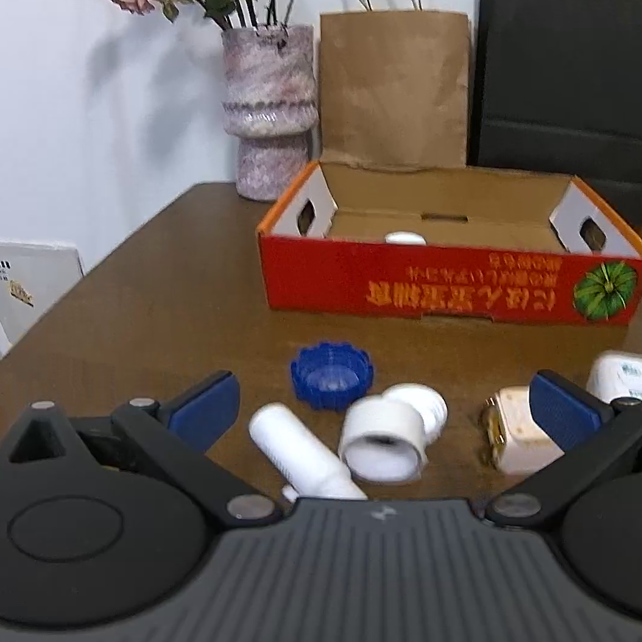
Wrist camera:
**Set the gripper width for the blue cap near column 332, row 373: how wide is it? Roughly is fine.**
I'd estimate 5 cm.

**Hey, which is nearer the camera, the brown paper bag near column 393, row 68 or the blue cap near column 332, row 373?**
The blue cap is closer.

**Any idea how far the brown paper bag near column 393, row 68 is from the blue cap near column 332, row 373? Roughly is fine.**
Just about 44 cm.

